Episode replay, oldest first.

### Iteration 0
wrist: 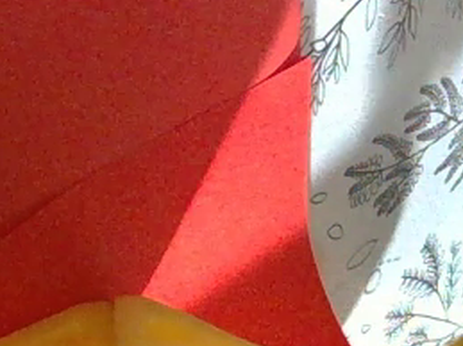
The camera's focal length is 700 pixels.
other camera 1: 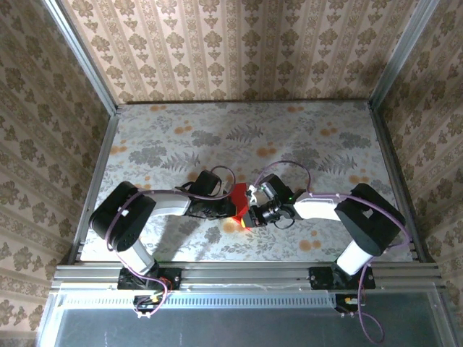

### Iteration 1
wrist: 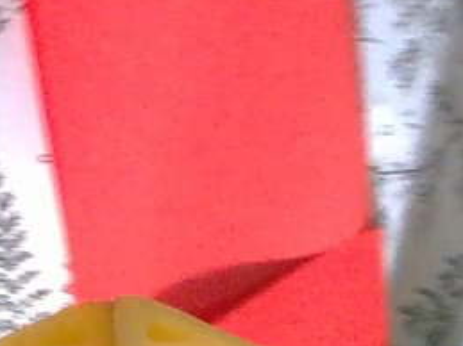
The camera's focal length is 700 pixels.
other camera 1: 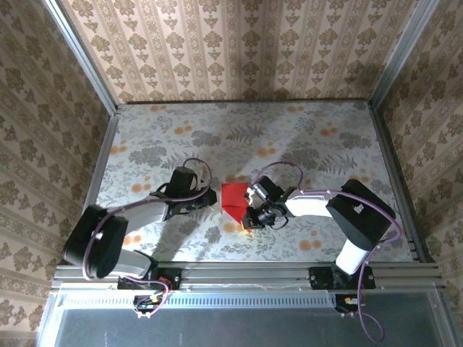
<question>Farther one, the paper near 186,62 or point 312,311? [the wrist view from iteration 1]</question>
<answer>point 312,311</answer>
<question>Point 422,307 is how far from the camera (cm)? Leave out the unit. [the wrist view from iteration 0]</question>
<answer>19.1</answer>
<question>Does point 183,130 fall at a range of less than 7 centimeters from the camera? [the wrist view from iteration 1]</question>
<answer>no</answer>
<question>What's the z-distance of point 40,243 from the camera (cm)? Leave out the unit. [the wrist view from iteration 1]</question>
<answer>12.9</answer>
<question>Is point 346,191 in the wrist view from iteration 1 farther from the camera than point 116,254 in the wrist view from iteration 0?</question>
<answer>yes</answer>
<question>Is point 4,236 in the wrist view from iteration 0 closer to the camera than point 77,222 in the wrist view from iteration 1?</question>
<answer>yes</answer>
